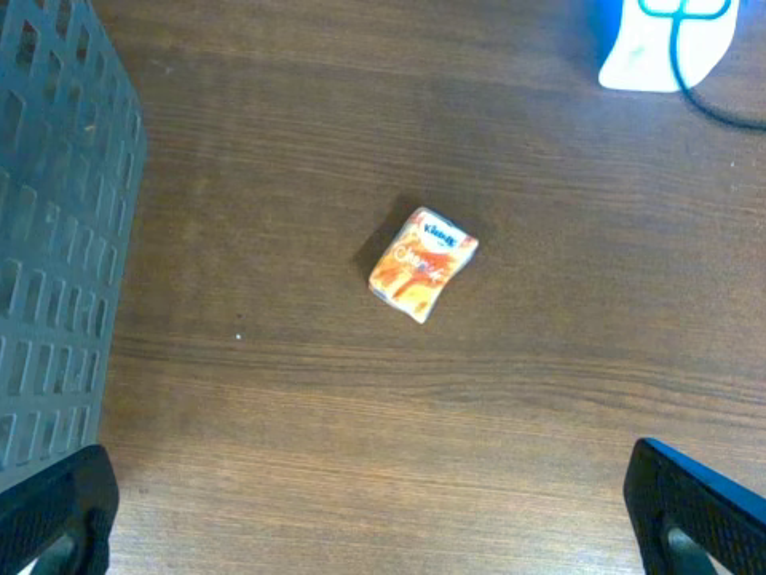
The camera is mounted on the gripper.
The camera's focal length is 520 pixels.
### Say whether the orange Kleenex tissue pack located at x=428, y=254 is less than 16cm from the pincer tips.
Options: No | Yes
No

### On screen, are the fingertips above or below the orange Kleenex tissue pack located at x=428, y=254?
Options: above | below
below

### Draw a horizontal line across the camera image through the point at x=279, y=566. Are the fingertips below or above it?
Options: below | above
above

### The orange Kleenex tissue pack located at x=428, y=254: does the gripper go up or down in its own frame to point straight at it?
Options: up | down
down

